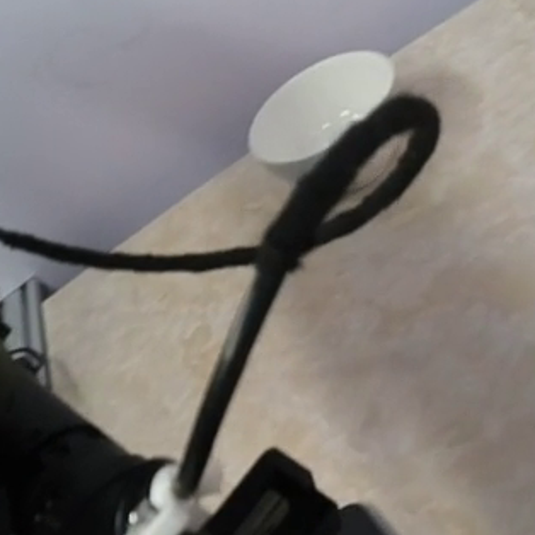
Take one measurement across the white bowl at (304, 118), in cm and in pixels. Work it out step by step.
Real size ≈ 11.9 cm
Edge pixels: (259, 160), (376, 53)
Size in the image = √((376 - 259)² + (160 - 53)²) = 159 px
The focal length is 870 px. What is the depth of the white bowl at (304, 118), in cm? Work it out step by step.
Depth = focal length · real size / size in the image = 870 · 11.9 / 159 = 65.1 cm
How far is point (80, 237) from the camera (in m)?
0.81
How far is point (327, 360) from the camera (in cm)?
55.4
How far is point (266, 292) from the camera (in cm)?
14.1
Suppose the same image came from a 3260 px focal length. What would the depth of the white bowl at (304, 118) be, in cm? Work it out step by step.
Depth = focal length · real size / size in the image = 3260 · 11.9 / 159 = 244.0 cm
